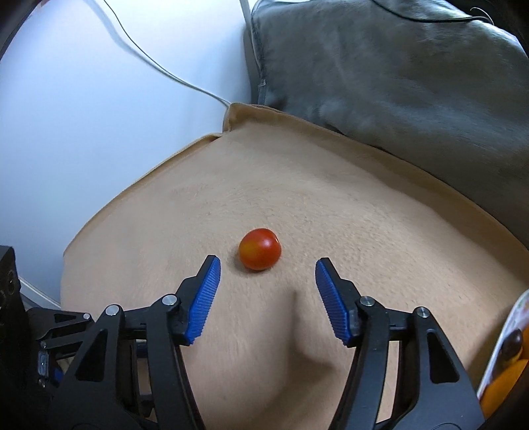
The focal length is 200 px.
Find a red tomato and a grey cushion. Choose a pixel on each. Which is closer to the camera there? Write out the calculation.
Red tomato: pixel (260, 249), depth: about 14.3 cm
Grey cushion: pixel (397, 66), depth: about 11.8 cm
Comparison: 11.8 < 14.3
Answer: grey cushion
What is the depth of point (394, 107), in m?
0.14
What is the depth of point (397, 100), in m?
0.14
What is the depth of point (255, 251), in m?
0.14
